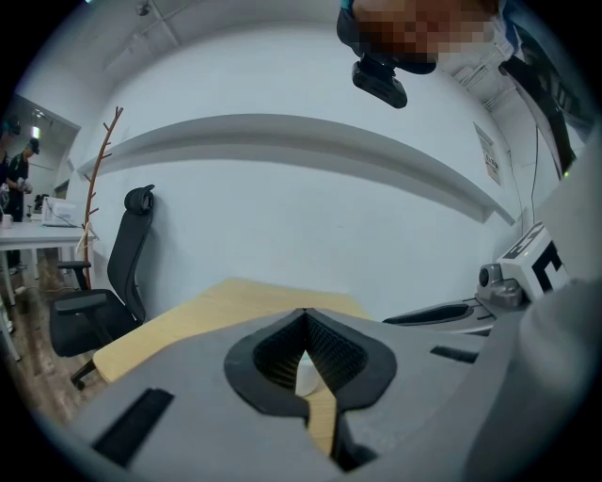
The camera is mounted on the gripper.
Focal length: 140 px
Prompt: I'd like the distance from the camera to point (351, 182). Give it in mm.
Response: I'd say 676 millimetres.

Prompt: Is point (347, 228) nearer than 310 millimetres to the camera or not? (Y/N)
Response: N.

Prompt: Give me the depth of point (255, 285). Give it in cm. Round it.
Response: Roughly 60 centimetres.

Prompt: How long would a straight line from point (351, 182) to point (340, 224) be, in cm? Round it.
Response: It's about 23 centimetres.

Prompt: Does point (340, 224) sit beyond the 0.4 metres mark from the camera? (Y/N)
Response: Y.

